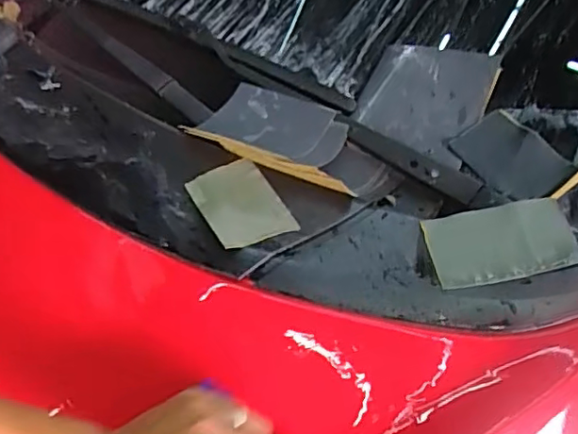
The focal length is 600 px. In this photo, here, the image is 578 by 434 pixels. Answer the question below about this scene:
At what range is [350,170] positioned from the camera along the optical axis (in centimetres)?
61.7

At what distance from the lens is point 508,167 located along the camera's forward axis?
588 millimetres

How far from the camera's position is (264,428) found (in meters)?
0.394

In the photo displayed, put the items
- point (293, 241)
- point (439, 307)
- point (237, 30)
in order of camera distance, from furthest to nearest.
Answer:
point (237, 30) > point (293, 241) > point (439, 307)

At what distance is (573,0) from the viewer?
69.1 cm

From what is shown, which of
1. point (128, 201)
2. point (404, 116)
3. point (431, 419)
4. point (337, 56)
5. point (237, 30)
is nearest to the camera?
point (431, 419)

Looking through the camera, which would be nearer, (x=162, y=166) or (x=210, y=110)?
(x=162, y=166)

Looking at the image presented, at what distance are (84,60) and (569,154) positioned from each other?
68.6 cm

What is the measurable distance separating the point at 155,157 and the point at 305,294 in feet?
0.804

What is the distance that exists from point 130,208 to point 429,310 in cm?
29.1

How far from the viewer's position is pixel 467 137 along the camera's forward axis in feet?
2.036

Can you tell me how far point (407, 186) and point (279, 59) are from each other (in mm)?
266

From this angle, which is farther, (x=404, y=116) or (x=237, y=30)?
(x=237, y=30)

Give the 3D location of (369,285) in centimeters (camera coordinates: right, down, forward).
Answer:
(6.5, 5.6, 48.6)

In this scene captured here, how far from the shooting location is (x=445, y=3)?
2.394 ft

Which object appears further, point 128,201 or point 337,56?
point 337,56

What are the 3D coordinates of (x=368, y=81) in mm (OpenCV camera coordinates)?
(92, -158, 696)

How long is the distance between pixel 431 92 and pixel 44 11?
67.7cm

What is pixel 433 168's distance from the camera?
574 millimetres

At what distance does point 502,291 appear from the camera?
1.555ft

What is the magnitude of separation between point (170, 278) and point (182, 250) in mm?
32

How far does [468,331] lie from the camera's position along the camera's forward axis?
0.460m

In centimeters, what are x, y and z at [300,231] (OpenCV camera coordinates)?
(1.0, 1.3, 53.0)
